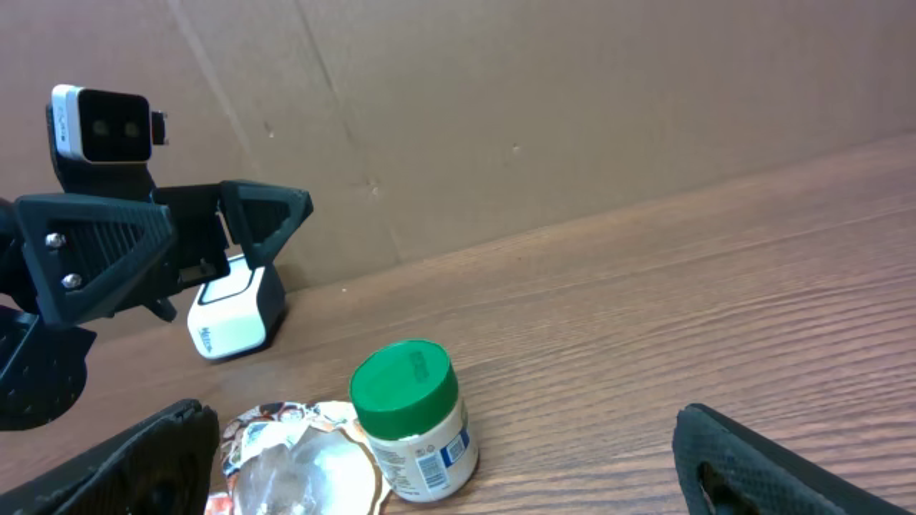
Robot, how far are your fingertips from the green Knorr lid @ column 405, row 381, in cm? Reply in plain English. The gap from the gripper tips to the green Knorr lid @ column 405, row 381 is around 19.6 centimeters.
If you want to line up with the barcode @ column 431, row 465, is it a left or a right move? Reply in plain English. To center on the barcode @ column 431, row 465, the arm must translate left.
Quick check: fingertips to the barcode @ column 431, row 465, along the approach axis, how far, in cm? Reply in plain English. Looking down the gripper's axis, the fingertips are behind the barcode @ column 431, row 465 by 13.1 centimeters.
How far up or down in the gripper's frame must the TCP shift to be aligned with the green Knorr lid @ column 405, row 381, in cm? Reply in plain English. In gripper coordinates, the vertical correction needed to align with the green Knorr lid @ column 405, row 381 is 11.6 centimeters down.
